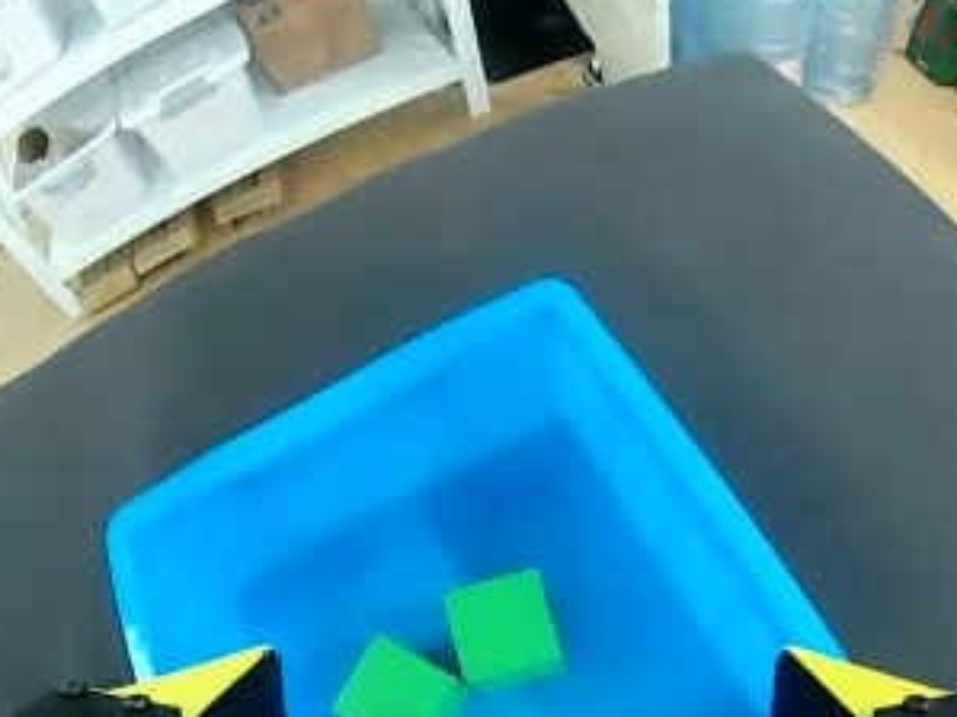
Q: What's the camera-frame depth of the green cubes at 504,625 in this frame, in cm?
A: Roughly 19.5 cm.
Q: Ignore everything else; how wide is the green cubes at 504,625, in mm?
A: 31 mm, roughly.
